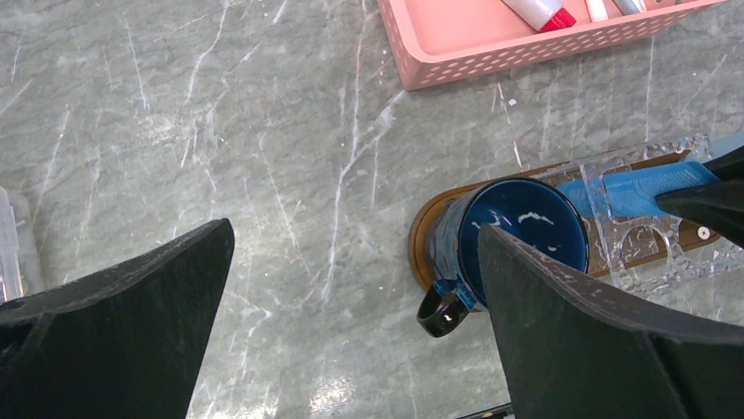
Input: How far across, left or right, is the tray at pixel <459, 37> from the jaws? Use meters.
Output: It's 0.086 meters to the right.
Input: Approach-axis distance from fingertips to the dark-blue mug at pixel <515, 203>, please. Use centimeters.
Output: Around 10.0 centimeters to go.
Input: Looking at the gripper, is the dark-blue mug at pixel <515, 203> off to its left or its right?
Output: Should be right.
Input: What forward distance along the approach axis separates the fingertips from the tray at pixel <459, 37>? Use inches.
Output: It's 11.0 inches.
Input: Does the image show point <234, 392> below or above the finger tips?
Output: In the image, point <234, 392> is below the finger tips.
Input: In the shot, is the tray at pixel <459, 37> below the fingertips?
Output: No.
